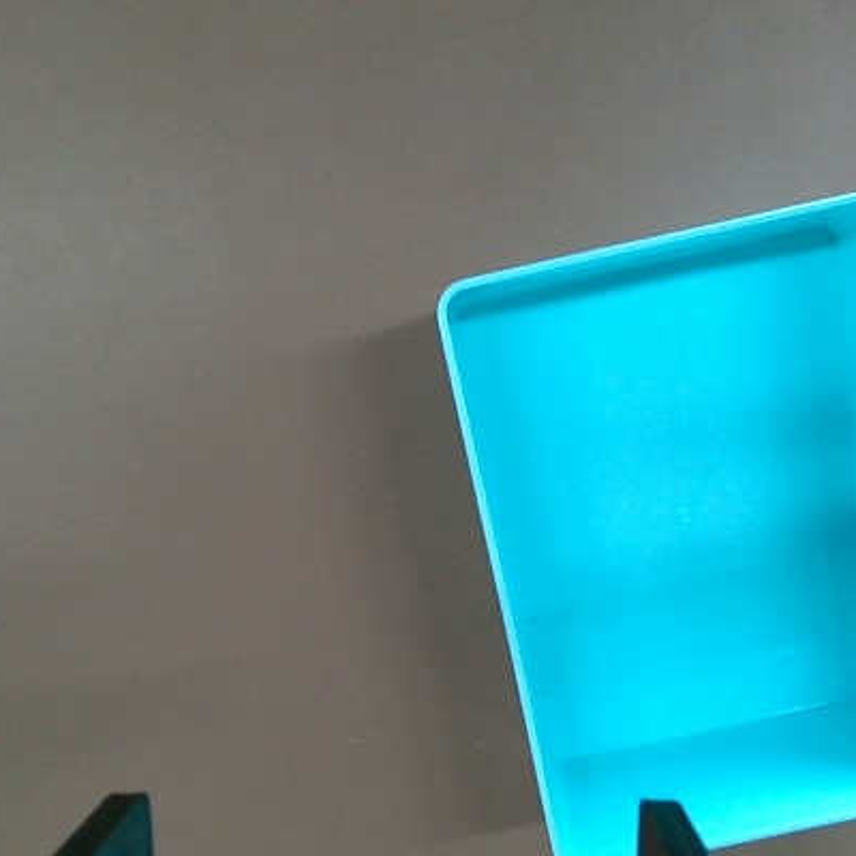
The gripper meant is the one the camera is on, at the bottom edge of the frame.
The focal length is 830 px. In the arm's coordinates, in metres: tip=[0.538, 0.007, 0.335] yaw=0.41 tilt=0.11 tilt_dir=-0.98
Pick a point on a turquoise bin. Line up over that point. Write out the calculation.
Turquoise bin: pixel (720, 416)
Where the gripper would land: (421, 491)
Error right in the picture ≈ 0.177 m
Error up in the picture ≈ 0.043 m
Picture right, in the arm's axes = (cos(yaw), sin(yaw)) = (cos(0.41), sin(0.41)) = (0.917, 0.399)
Picture up, in the arm's axes = (-sin(yaw), cos(yaw)) = (-0.399, 0.917)
Move = error right · picture right + error up · picture up = 0.177 · (0.917, 0.399) + 0.043 · (-0.399, 0.917) = (0.145, 0.110) m
Goal = tip + move = (0.538, 0.007) + (0.145, 0.110) = (0.683, 0.117) m
Length of the move = √(0.145² + 0.110²) = 0.182 m
Already lined up (within 0.02 m)? 0.182 ≥ 0.02, so no
